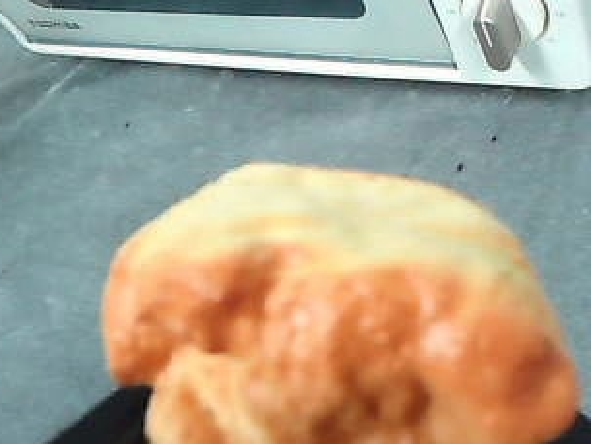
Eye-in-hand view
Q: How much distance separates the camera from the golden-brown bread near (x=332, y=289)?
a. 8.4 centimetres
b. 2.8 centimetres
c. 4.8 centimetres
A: a
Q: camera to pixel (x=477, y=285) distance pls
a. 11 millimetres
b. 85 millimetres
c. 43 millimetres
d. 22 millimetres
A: b
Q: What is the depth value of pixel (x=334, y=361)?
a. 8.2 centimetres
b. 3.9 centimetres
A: a
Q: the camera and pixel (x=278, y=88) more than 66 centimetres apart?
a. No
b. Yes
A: a
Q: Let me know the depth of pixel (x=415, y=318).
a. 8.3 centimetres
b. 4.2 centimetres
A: a
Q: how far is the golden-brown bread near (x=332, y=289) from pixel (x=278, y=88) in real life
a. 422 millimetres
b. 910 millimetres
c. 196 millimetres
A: a
